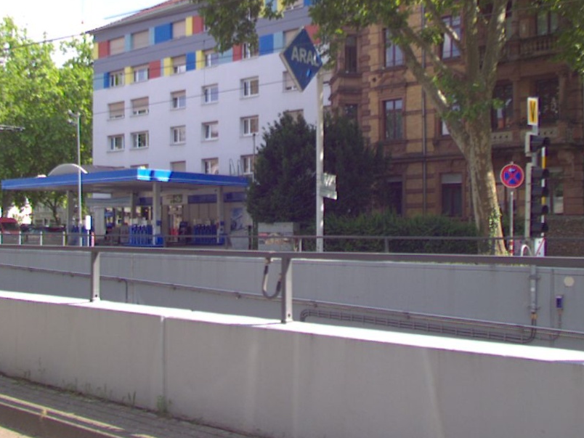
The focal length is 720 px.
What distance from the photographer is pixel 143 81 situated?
61233 millimetres

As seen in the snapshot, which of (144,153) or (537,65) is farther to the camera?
(144,153)

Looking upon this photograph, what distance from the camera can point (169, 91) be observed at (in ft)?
193

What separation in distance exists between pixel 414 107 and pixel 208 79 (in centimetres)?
2507

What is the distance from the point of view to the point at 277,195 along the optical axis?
31.6 m

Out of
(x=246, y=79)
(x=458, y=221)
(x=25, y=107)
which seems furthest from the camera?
(x=25, y=107)

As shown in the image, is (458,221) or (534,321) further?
(458,221)

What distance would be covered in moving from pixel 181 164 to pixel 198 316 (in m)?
43.2

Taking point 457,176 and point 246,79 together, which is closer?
point 457,176

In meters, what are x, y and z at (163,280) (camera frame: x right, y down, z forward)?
(-3.02, 1.39, 16.74)

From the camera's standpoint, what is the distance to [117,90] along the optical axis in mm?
62910

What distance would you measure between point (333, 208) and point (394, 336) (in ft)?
61.0

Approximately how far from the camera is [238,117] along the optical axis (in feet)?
178

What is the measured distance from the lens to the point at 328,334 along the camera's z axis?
13818 mm

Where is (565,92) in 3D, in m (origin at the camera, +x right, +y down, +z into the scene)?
(13.36, -6.03, 36.42)

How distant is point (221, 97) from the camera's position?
5528 centimetres

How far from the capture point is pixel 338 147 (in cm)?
3106

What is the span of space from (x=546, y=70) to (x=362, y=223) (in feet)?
31.4

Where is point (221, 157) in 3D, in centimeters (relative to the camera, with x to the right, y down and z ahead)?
(-550, -456, 5518)

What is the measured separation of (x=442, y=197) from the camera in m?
34.5

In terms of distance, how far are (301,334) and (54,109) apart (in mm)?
64373

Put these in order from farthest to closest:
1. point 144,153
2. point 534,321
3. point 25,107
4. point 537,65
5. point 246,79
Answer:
1. point 25,107
2. point 144,153
3. point 246,79
4. point 537,65
5. point 534,321

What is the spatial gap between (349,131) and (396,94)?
4.34 meters
